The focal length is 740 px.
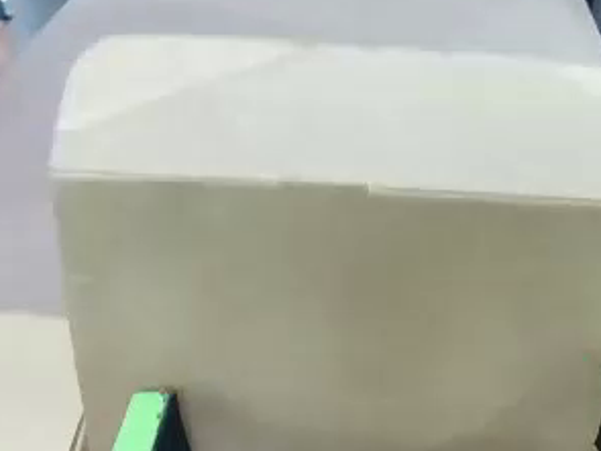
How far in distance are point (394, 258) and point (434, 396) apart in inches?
1.10

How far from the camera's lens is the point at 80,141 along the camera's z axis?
0.424 ft

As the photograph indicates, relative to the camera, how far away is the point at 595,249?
0.124 metres

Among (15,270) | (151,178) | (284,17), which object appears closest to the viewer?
(151,178)

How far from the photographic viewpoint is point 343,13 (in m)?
0.754

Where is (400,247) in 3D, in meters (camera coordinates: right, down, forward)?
(0.017, 0.004, 0.124)

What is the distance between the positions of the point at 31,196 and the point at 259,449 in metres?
0.442

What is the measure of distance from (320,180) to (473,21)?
680 millimetres

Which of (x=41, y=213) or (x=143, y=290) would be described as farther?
(x=41, y=213)

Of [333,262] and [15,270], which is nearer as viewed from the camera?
[333,262]

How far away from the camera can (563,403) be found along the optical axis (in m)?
0.131

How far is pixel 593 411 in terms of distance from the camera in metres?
0.132

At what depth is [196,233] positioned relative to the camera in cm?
12.3

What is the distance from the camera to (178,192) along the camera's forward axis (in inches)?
4.74

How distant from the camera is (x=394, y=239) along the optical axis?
0.123 meters

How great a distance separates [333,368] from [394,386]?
1.2 centimetres

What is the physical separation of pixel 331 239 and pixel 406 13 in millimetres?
679

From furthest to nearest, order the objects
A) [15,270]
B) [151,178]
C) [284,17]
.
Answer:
[284,17]
[15,270]
[151,178]

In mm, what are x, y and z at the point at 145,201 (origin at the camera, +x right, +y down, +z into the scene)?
(-26, -4, 121)

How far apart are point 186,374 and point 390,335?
37 millimetres

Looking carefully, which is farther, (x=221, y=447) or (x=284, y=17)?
(x=284, y=17)

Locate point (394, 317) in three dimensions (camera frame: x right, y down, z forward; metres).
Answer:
(0.016, 0.016, 0.126)

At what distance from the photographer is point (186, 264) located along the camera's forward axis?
0.124 metres
